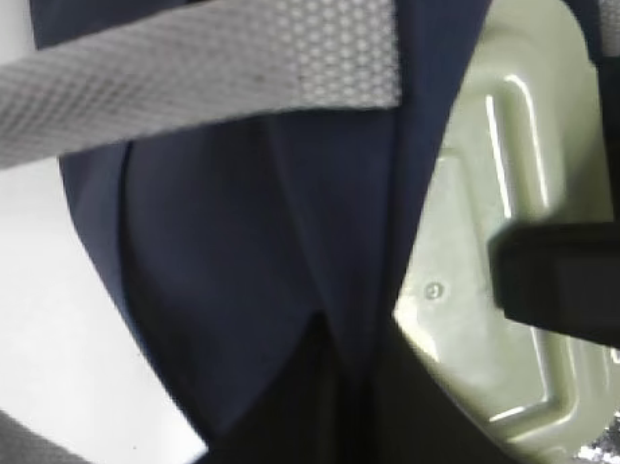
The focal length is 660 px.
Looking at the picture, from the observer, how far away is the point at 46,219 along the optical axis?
278 mm

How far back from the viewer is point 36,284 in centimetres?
28.1

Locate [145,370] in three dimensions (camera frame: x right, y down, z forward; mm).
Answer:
(-72, 61, 298)

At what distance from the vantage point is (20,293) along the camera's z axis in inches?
11.02

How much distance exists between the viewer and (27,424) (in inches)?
11.38

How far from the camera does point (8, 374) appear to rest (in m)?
0.284

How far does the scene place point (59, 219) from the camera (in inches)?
11.00

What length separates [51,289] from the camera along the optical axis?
0.283 metres

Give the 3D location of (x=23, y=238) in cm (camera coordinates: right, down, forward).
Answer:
(-11.6, 0.3, 27.7)

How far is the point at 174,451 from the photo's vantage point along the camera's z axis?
307mm

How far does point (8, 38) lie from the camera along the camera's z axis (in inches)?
10.41
